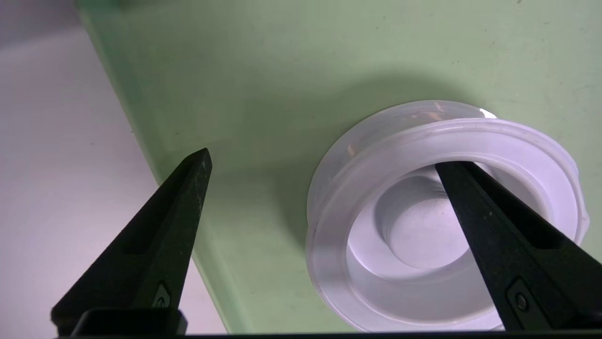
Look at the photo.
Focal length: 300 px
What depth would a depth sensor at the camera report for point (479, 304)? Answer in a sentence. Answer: The z-distance from the camera to point (479, 304) is 130 mm.
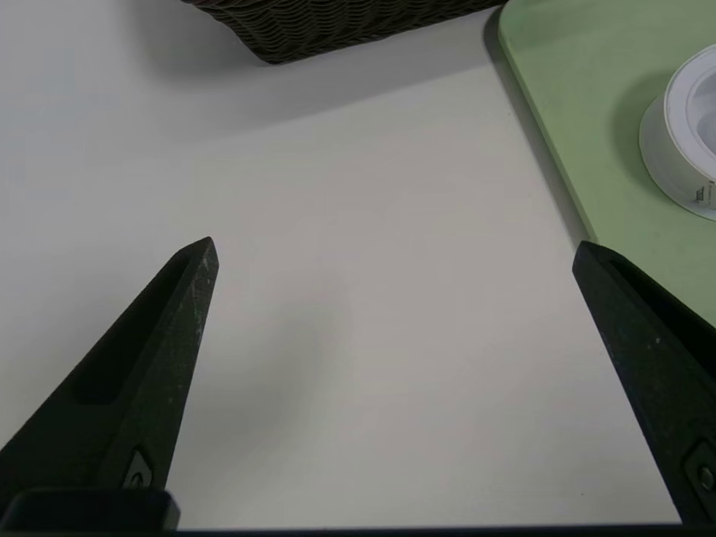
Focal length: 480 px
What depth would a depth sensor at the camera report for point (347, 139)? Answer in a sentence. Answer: The z-distance from the camera to point (347, 139) is 336 mm.
